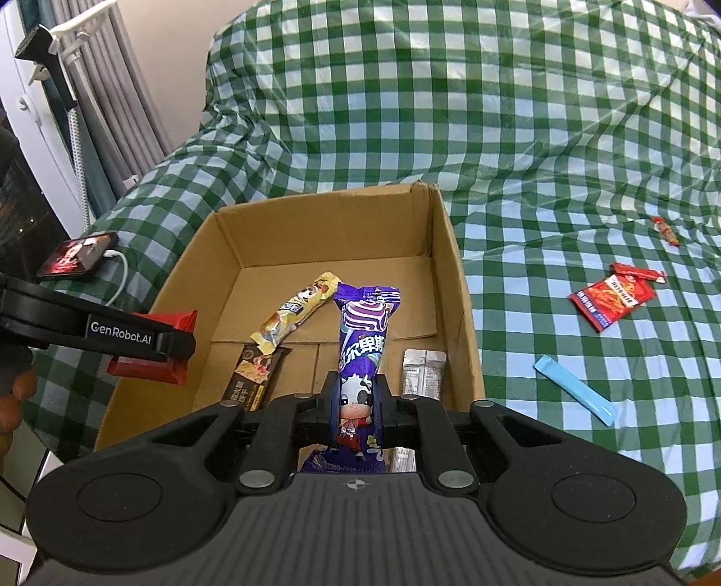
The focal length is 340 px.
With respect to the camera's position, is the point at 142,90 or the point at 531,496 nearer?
the point at 531,496

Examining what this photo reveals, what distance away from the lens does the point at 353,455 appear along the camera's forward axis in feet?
0.385

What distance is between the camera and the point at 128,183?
699 millimetres

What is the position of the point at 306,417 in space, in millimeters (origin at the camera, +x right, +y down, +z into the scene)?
(-15, 33, 92)

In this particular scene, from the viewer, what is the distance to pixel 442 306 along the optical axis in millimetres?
343

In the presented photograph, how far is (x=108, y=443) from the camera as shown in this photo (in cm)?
20.0

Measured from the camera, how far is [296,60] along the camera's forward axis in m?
0.517

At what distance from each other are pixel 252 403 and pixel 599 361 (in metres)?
0.368

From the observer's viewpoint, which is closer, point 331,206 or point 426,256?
point 331,206

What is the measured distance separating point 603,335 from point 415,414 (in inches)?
14.04

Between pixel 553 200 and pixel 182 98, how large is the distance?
39.80 inches

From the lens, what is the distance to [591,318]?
1.096ft

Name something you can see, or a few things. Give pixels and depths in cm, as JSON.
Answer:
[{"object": "checked cloth", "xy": [540, 135], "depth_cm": 45.5}, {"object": "purple packet", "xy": [362, 333], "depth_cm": 15.7}, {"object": "silver packet", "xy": [421, 374], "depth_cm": 30.1}, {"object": "red packet", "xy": [613, 302], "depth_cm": 33.9}]

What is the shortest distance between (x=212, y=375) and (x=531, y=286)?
400 mm

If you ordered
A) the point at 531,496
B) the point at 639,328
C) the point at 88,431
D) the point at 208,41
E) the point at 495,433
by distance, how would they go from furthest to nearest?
the point at 208,41 → the point at 639,328 → the point at 88,431 → the point at 495,433 → the point at 531,496

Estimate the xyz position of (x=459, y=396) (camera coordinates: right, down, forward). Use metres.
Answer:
(0.078, 0.071, 0.241)

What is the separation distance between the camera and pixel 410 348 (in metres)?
0.335

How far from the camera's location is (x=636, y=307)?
33.0 cm
